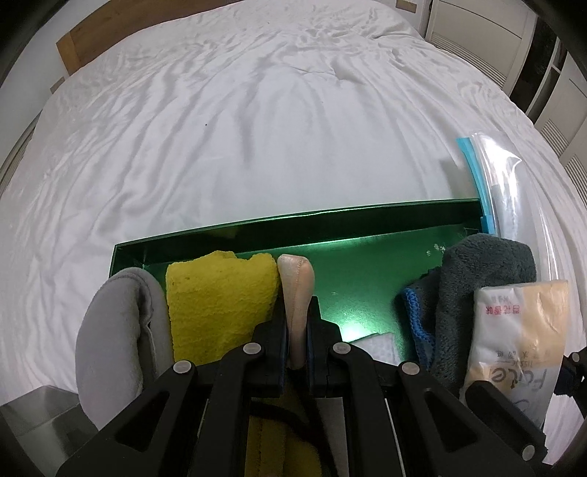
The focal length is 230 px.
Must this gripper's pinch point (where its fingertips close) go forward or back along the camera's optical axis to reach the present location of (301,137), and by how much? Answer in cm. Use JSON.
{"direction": "forward", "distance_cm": 2.8}

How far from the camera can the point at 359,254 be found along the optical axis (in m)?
0.130

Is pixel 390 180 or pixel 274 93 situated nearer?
pixel 390 180

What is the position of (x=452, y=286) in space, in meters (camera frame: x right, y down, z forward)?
(0.079, 0.020, 0.092)

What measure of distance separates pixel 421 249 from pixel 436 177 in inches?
2.60

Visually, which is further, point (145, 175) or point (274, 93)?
point (274, 93)

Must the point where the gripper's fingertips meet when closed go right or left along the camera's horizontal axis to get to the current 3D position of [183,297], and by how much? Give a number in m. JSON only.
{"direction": "left", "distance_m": 0.050}

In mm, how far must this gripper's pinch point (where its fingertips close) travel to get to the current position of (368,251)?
55

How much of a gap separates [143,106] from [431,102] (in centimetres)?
37.3

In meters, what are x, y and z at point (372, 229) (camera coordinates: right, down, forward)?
(0.047, -0.012, 0.131)

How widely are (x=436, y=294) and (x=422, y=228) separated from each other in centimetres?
5.0

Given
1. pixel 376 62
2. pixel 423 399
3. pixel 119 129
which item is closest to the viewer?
pixel 423 399

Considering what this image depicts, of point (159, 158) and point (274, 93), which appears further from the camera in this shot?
point (274, 93)

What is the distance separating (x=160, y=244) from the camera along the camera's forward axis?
0.383 feet

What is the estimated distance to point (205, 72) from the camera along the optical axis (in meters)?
0.239

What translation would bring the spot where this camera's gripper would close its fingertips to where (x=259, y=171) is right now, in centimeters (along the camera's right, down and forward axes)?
(-2.5, -8.7, 1.6)

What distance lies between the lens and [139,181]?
0.147 m

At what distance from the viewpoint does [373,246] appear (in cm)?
13.2

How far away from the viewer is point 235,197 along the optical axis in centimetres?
13.9

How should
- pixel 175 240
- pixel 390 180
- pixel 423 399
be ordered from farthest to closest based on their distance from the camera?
pixel 390 180
pixel 175 240
pixel 423 399

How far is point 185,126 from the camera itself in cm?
17.2

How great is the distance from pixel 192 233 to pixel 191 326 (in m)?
0.051

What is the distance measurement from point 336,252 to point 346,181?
0.050 m

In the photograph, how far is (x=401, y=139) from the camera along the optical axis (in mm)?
160

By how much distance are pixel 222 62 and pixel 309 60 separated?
14.1cm

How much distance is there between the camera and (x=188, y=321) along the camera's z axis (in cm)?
8.9

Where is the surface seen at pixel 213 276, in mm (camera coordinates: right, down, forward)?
(-37, 13, 95)
